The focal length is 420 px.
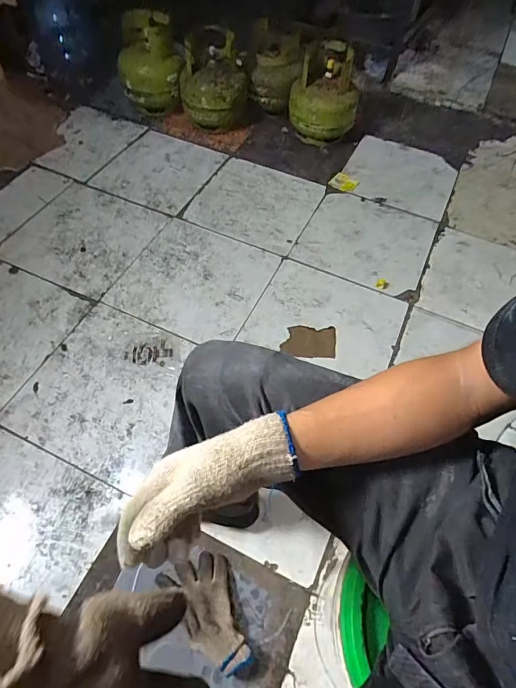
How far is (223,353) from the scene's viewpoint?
0.482m

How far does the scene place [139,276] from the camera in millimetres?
1225

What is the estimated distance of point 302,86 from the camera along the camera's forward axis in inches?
56.39

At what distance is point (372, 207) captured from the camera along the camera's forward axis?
4.586 feet

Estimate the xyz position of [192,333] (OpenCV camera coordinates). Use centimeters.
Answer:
(-17.5, -2.8, 111.8)

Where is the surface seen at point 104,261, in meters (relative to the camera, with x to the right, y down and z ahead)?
(-0.468, -0.251, 1.269)

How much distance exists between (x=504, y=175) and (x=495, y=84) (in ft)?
1.539

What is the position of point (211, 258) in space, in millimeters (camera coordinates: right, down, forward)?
(-144, -260, 1272)

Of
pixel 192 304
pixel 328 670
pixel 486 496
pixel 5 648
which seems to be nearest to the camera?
pixel 5 648

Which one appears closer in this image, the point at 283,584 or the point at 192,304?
the point at 283,584

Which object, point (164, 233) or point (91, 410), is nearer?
point (91, 410)

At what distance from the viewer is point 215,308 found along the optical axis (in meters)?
1.160

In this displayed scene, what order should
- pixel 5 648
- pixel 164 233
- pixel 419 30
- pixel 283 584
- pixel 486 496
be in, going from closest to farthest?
pixel 5 648 < pixel 486 496 < pixel 283 584 < pixel 164 233 < pixel 419 30

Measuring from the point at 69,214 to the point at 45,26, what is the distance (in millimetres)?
1184

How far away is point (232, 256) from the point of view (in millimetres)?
1277

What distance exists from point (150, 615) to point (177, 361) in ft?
2.708

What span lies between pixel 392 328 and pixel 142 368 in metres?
0.673

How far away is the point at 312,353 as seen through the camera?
1111 mm

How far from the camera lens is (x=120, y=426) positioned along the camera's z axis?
0.976 metres

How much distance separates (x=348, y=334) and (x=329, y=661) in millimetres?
714

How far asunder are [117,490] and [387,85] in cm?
179.2

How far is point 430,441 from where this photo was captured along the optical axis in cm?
41.2

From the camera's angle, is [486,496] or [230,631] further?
[230,631]
